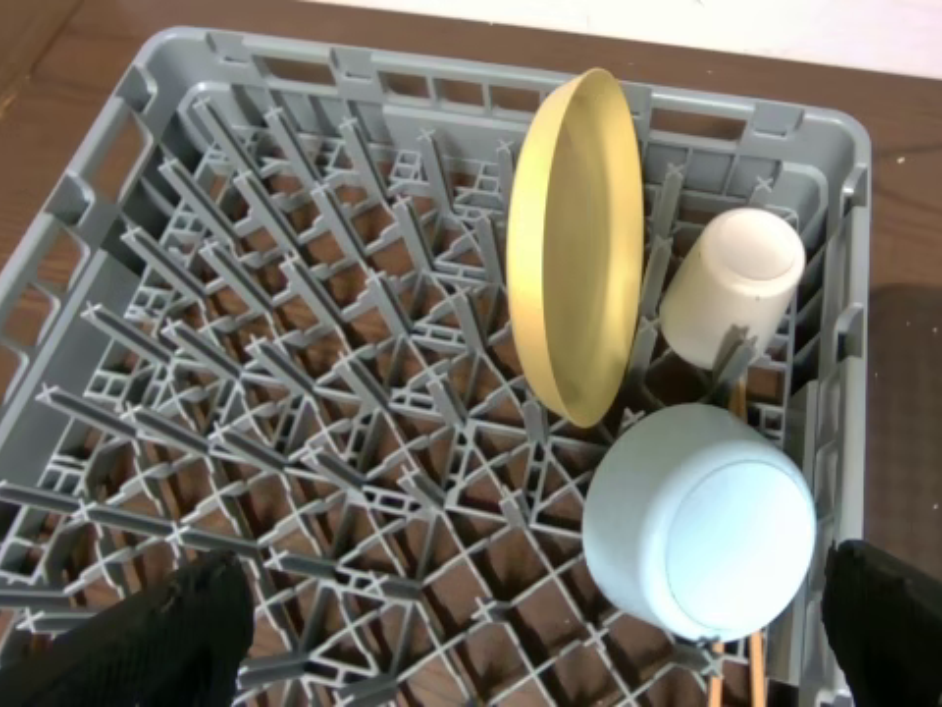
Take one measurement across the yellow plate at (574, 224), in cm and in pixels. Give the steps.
True size ≈ 16.8 cm
Opposite edges: (575, 79), (575, 423)
Apparent size = 423 - 79 = 344 px
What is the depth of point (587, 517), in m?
0.315
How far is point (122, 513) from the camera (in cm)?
37.0
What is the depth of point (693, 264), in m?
0.353
